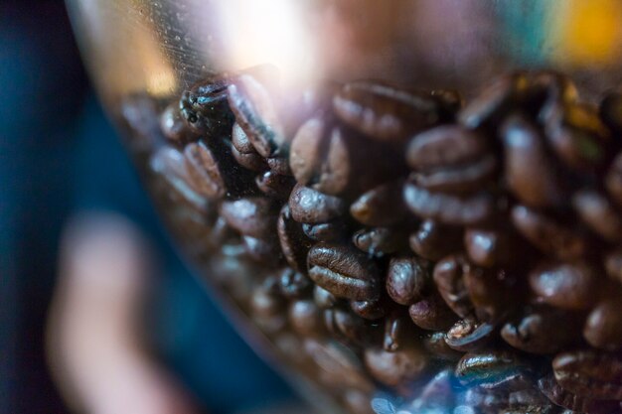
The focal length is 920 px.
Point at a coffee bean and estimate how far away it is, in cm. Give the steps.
Location: (385, 110)
Edges: (333, 102), (439, 117)
Size in the image = √((439 - 333)² + (117 - 102)²) = 107 px
Physical size ≈ 1.3 cm
Depth = focal length × physical size / size in the image = 920 × 1.3 / 107 = 11.2 cm
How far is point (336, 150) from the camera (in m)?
0.112
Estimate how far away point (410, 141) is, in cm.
10.6
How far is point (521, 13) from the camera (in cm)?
10.9
